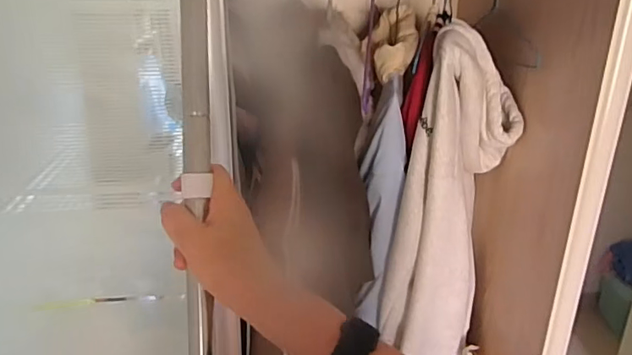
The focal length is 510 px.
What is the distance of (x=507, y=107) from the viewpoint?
3.339 ft

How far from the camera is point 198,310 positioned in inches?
15.72

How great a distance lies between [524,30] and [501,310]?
0.608 m

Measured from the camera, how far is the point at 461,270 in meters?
0.976

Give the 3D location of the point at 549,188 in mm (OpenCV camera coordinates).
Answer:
(423, 19, 935)

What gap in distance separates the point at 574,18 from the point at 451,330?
23.81 inches

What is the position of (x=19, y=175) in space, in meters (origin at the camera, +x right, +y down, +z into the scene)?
(-0.730, -0.005, 1.261)

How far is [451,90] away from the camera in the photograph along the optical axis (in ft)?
2.964

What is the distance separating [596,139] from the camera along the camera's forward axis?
794 mm

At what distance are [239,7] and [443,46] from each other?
0.409 metres

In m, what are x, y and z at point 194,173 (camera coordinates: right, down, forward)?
(-0.097, -0.003, 0.411)

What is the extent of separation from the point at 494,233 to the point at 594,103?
0.469m

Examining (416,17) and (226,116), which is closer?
(226,116)

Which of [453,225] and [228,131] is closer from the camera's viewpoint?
[228,131]

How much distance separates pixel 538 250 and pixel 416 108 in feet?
1.204

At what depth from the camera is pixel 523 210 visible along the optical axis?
104.4cm

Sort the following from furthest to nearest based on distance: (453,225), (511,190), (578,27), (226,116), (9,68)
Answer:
(9,68), (511,190), (453,225), (578,27), (226,116)

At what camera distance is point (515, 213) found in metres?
1.079

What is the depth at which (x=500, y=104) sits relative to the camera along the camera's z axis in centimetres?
98.9

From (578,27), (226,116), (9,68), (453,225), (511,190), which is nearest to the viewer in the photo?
(226,116)

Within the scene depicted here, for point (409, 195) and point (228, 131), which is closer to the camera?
point (228, 131)

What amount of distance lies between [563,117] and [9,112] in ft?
3.934

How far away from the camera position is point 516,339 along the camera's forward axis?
1.113 metres
